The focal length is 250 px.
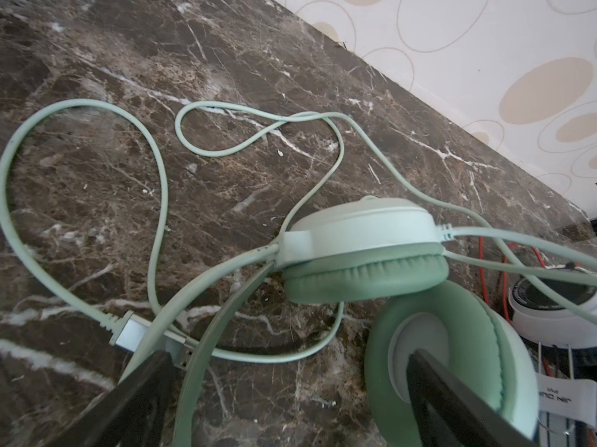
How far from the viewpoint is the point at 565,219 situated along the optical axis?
0.53m

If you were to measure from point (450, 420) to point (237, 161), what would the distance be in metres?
0.20

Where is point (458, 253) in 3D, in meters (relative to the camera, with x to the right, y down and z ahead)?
(0.194, 0.035, 0.315)

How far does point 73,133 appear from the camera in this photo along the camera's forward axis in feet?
0.53

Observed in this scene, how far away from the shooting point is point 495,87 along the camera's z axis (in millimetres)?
400

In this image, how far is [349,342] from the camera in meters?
0.20

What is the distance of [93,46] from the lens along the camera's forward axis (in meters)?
0.19

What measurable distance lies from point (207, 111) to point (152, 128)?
0.05 metres

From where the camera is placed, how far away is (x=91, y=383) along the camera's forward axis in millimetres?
126

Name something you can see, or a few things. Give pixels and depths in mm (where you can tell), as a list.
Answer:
- headband [191,382]
- white-and-black headphones [569,324]: 247 mm

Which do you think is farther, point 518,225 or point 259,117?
point 518,225

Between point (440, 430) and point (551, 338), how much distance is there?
27.6 centimetres

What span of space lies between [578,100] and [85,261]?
645mm

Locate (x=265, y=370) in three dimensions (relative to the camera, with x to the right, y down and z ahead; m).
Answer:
(-0.023, 0.092, 0.167)

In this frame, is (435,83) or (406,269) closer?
(406,269)

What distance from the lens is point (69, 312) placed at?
131mm

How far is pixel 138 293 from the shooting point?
148mm

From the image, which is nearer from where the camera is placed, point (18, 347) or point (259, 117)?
point (18, 347)
